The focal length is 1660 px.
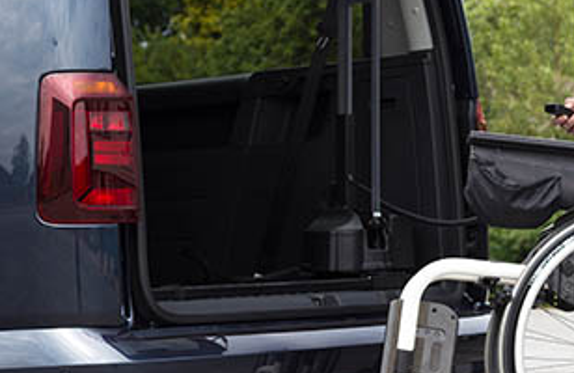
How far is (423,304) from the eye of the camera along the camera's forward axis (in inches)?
168

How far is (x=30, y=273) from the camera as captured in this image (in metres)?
3.85

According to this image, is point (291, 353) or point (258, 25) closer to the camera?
point (291, 353)

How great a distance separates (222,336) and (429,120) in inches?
50.8

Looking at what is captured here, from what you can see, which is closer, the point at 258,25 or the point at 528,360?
the point at 528,360

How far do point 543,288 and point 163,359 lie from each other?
3.09 feet

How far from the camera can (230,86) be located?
18.7 feet

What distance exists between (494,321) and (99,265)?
975 millimetres

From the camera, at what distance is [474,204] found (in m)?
4.29

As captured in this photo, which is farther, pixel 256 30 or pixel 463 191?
pixel 256 30

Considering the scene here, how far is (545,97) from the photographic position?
41.7m

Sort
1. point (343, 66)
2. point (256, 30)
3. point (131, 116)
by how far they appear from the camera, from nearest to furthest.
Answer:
point (131, 116)
point (343, 66)
point (256, 30)

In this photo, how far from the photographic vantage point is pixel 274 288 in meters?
4.39

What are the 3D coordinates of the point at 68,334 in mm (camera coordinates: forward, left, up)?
(3837, 507, -343)

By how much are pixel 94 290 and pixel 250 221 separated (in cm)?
157

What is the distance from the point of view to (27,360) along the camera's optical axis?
3.83 m

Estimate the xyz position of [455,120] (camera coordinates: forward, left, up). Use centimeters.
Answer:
(508, -52, 20)

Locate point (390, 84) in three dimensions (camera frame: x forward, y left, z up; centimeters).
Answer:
(511, -32, 31)

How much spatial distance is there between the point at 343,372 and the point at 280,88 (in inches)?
60.6

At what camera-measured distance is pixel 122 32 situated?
13.1 feet

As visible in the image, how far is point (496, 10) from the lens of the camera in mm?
46566

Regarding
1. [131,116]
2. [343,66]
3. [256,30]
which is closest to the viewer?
[131,116]

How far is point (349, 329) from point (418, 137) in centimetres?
91
